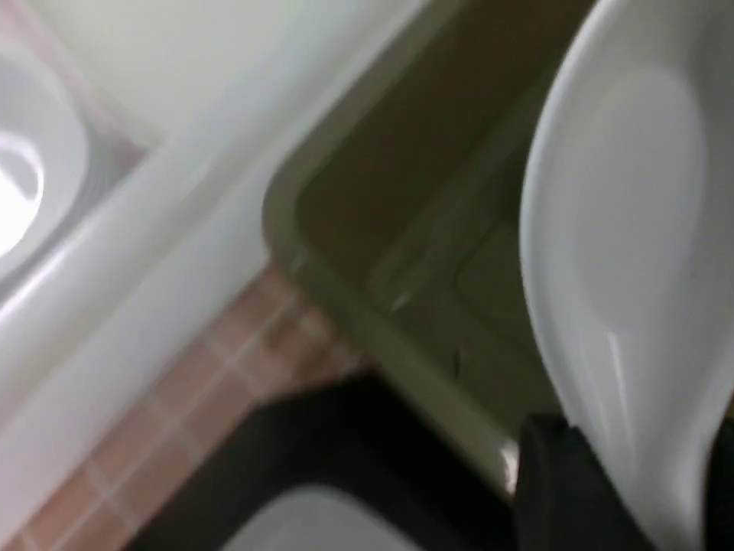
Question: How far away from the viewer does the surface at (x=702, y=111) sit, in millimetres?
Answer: Close to 114 mm.

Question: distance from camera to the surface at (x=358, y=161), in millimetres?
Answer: 300 mm.

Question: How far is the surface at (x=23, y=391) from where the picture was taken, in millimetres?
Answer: Close to 227 mm.

